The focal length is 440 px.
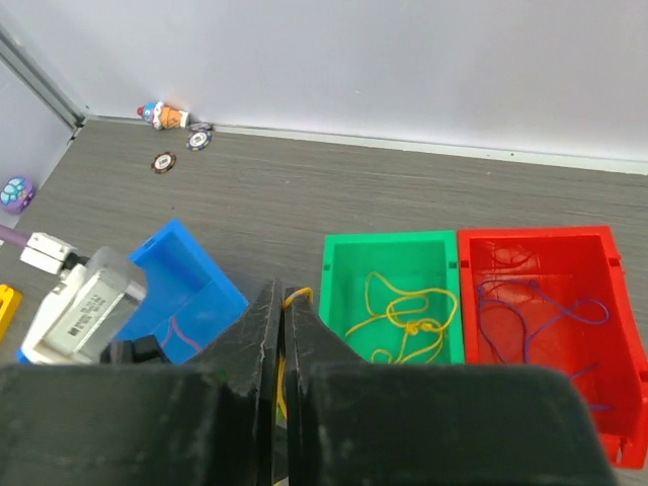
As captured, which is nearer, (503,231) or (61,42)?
(503,231)

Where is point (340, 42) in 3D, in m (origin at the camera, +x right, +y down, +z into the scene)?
(0.017, -0.218, 0.476)

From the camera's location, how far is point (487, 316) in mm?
435

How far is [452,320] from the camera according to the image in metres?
0.364

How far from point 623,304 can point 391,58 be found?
12.47 inches

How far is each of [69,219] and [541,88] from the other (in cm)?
63.8

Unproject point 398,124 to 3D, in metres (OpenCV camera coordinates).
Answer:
(0.092, -0.149, 0.557)

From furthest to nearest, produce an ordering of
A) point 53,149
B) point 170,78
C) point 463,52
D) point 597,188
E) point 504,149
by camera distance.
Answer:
point 53,149
point 170,78
point 504,149
point 597,188
point 463,52

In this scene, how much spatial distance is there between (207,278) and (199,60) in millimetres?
288

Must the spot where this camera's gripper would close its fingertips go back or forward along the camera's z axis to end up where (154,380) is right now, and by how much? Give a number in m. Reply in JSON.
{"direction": "back", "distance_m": 0.116}

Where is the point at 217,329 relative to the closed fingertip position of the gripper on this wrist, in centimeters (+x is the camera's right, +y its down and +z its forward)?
(-10.7, 8.1, 34.0)

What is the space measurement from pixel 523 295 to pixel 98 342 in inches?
15.28

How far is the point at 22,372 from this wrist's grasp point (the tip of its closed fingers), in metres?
0.117

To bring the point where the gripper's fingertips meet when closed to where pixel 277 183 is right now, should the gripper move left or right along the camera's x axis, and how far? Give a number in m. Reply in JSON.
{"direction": "left", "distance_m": 0.047}

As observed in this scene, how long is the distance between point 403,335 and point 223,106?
1.369 feet

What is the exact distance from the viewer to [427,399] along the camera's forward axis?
1.32 inches

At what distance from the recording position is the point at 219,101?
62.8cm

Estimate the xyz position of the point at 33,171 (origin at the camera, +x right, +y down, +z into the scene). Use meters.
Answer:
(-0.515, -0.127, 0.735)

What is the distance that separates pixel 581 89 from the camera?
44.2cm

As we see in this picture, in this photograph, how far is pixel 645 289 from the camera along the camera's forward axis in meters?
0.422

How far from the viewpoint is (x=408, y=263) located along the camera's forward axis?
443 mm

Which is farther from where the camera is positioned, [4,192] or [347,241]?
[4,192]

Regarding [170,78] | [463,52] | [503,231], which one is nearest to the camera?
[503,231]

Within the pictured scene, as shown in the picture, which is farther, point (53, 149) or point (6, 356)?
point (53, 149)

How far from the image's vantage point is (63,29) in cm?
59.2

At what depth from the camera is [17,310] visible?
56.7cm

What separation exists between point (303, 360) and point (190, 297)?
1.511 ft
